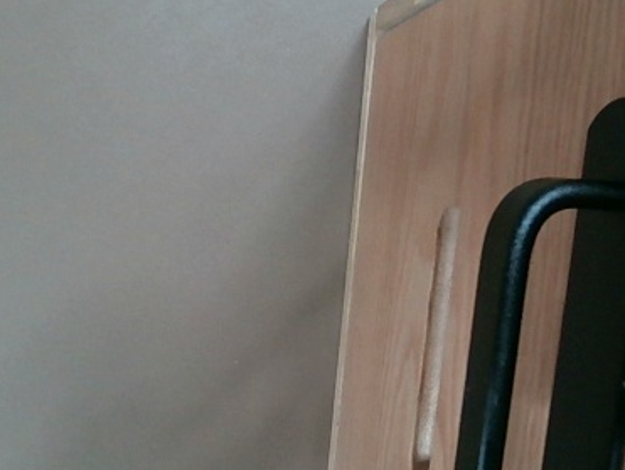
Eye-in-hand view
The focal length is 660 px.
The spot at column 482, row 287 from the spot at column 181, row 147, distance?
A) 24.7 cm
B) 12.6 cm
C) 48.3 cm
A

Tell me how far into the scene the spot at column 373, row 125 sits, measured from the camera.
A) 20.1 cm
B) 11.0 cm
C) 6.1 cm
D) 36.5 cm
D

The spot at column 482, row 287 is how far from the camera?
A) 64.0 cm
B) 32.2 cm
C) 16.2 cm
C

